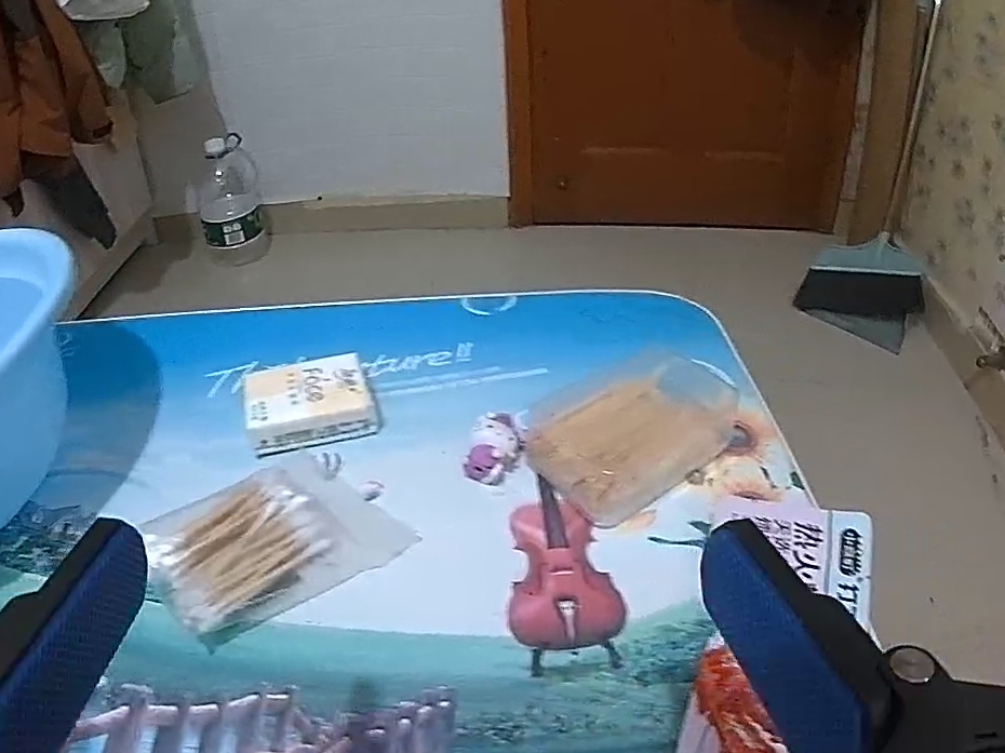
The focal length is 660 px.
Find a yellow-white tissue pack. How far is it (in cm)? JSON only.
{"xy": [311, 403], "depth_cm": 31.9}
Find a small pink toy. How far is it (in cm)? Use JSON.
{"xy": [493, 446], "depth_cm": 29.5}
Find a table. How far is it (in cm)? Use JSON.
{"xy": [379, 722], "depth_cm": 20.1}
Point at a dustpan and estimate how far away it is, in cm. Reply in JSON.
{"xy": [860, 290], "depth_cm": 120.0}
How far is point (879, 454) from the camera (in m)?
0.947
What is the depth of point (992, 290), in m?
0.960
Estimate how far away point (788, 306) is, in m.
1.323
